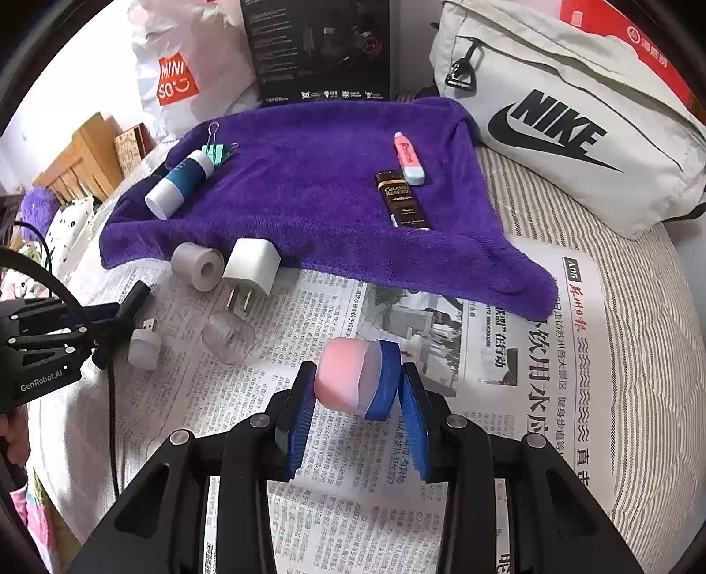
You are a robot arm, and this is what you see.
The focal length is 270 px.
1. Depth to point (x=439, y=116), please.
0.228 meters
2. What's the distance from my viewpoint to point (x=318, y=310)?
0.160 meters
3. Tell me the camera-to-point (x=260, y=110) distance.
0.258 meters
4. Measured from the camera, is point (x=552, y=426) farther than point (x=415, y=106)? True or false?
false
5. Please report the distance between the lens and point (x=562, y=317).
0.141 meters
